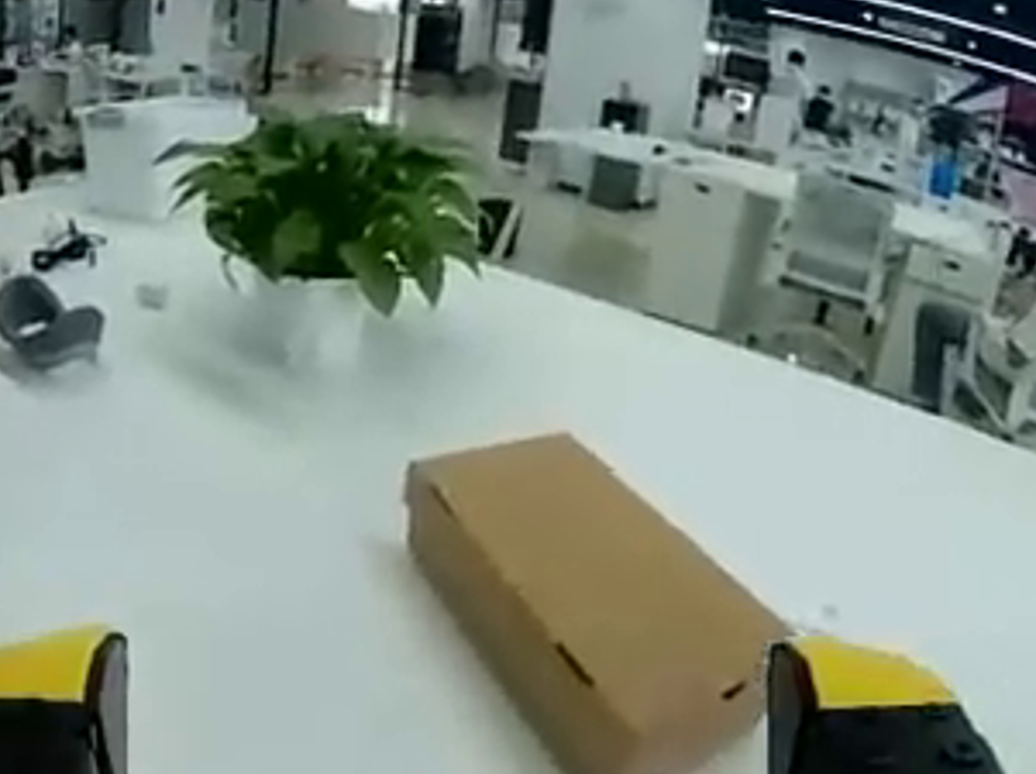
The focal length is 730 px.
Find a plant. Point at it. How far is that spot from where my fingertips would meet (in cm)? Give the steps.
Where the fingertips would meet: pixel (487, 615), depth ≈ 12.8 cm
Plant: pixel (328, 197), depth ≈ 79.2 cm
Ahead = object depth - fingertip depth = 79.2 - 12.8 = 66.4 cm
Right of the fingertips ≈ -12.1 cm
Down from the fingertips ≈ -19.0 cm
Straight-line distance = √(ahead² + right² + down²) = √(66.4² + (-12.1)² + (-19.0)²) = 70.1 cm
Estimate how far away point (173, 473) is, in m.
0.66
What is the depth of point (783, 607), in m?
0.55
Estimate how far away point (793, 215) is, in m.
2.85
